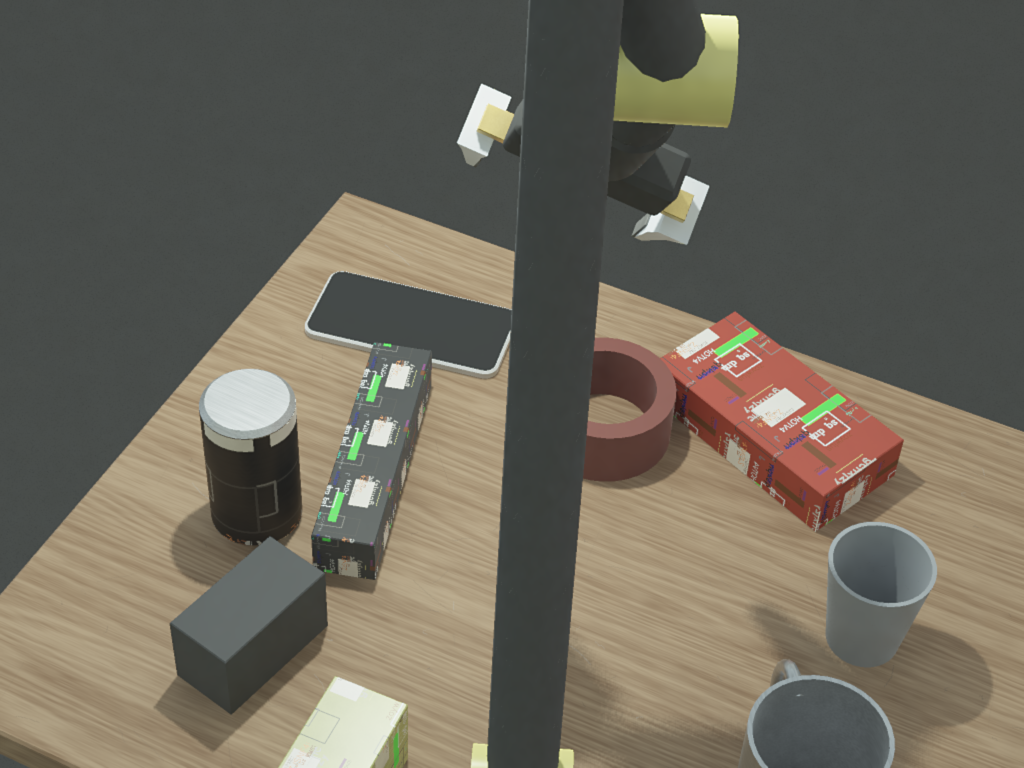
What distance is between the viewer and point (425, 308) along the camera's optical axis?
5.103 ft

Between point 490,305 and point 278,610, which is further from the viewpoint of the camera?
point 490,305

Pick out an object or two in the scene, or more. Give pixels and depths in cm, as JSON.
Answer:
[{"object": "box", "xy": [372, 462], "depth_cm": 139.7}, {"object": "phone", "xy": [411, 322], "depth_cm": 154.4}]

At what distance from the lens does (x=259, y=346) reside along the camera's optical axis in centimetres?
153.0

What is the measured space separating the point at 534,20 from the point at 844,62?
8.343 feet

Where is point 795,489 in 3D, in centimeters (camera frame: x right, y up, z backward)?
(20.7, -7.7, -141.2)

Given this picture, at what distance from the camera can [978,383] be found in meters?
2.781

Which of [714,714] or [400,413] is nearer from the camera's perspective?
[714,714]

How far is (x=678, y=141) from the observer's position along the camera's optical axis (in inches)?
123.57

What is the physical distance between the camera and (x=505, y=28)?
3336mm

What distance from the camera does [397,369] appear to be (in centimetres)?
146.3

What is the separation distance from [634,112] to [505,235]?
2010 millimetres

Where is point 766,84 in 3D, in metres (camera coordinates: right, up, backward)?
(0.428, 0.504, -3.253)

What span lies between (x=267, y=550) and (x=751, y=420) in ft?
1.234

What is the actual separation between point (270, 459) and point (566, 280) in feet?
1.513

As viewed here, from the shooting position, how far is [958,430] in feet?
4.906

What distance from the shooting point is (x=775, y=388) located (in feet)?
4.795

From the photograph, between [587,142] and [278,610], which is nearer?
[587,142]
